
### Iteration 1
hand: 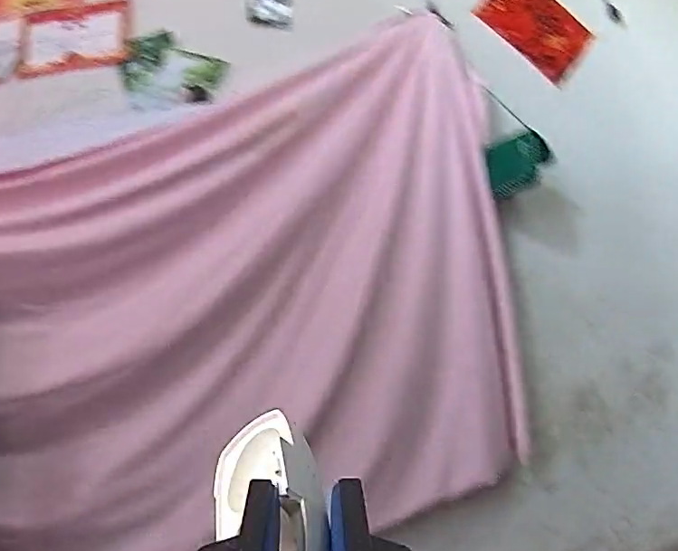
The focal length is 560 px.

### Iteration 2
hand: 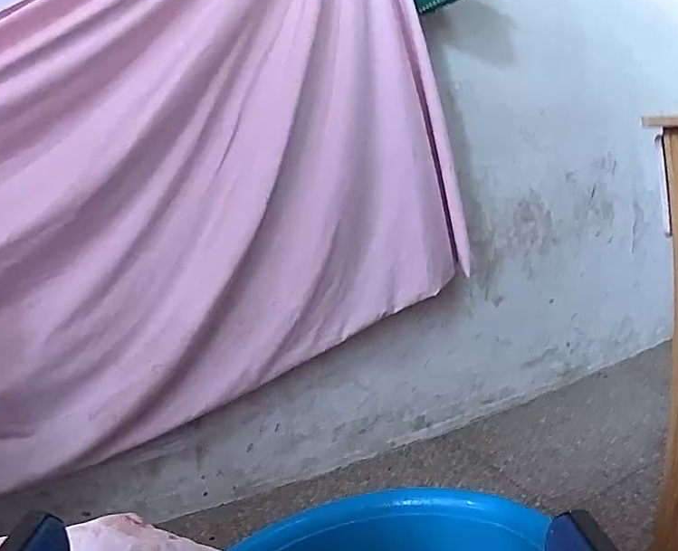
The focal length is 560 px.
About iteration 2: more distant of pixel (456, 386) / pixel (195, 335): pixel (456, 386)
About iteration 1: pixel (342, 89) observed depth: 49.8 in
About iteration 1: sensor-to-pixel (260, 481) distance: 4.4 in
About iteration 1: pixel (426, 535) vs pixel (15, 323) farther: pixel (426, 535)
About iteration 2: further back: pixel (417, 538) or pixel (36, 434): pixel (36, 434)
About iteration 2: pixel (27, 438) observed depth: 39.2 in
